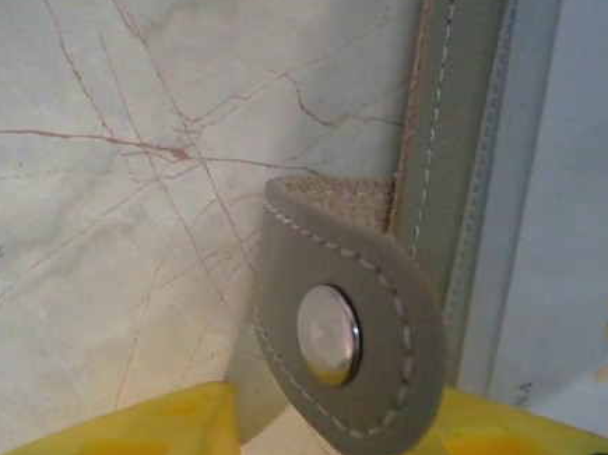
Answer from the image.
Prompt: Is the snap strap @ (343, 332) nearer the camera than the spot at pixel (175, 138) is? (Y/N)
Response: Y.

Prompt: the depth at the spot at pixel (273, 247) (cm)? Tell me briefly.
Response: Somewhere near 6.9 cm.

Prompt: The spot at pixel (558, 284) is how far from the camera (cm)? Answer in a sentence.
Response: It's 8.6 cm away.

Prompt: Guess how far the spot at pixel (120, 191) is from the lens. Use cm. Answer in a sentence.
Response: That's 7.9 cm.

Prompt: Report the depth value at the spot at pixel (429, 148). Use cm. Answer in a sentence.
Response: The camera is 7.9 cm from the spot at pixel (429, 148).

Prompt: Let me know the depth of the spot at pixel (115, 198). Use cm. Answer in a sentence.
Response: It's 7.9 cm away.

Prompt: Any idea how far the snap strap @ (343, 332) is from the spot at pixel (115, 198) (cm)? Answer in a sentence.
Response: It comes to 4.2 cm.

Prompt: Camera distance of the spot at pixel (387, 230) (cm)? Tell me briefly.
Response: 8.5 cm.

